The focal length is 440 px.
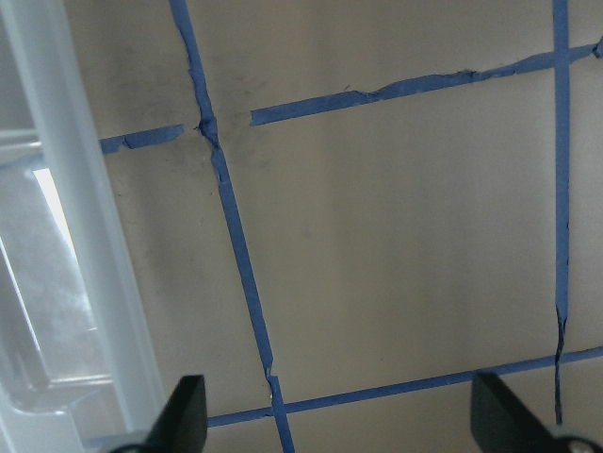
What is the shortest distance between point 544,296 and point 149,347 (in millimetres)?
317

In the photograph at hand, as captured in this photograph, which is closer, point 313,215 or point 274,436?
point 313,215

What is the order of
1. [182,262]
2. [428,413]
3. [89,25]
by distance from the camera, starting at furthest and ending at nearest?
[428,413], [182,262], [89,25]

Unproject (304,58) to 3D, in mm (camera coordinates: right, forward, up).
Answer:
(-2, 284, 108)

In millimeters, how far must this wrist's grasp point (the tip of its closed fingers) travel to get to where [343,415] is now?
241

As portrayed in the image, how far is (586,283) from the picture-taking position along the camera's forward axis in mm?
343

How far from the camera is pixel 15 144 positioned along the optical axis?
29.5 centimetres

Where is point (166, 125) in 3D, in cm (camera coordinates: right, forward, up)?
(-9.5, 29.5, 6.6)

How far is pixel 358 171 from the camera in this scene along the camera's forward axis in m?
0.31

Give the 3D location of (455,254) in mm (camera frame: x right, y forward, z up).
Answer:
(113, 331, -23)

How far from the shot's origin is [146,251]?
0.32 meters

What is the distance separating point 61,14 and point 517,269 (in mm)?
364

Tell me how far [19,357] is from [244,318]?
183mm

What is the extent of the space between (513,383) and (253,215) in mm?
263

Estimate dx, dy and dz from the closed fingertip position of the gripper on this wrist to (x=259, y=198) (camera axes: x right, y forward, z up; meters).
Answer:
(-0.045, 0.153, 0.078)

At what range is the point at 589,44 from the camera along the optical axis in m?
0.29

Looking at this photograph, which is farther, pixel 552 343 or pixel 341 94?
pixel 552 343

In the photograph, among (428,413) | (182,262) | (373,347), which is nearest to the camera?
(182,262)

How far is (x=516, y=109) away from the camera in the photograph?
0.30 metres

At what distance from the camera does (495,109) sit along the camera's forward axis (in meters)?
0.30

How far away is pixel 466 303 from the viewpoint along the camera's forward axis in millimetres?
345

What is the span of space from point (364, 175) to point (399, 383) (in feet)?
0.60

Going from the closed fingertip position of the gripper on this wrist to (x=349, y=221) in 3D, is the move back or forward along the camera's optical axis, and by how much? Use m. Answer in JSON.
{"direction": "forward", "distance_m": 0.161}

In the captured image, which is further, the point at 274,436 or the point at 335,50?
the point at 274,436

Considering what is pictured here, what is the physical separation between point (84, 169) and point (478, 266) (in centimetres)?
29.7

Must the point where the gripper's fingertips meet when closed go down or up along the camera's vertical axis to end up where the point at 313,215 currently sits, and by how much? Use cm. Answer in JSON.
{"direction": "up", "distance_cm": 6.6}

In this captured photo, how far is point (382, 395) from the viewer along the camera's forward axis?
370mm
